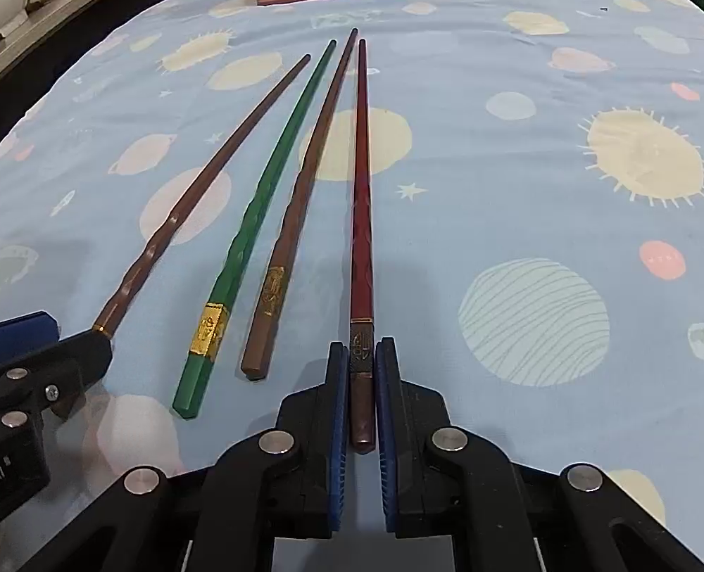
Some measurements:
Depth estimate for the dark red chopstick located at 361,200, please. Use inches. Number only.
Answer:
6.6
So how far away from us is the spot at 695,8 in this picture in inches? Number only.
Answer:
10.4
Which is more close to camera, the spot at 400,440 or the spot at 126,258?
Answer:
spot at 400,440
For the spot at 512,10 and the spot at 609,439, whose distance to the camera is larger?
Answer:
spot at 512,10
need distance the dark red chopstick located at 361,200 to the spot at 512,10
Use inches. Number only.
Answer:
8.8
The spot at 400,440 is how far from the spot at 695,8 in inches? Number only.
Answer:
19.0
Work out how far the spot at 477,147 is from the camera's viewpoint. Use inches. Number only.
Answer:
7.0
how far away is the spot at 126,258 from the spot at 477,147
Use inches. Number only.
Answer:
6.4
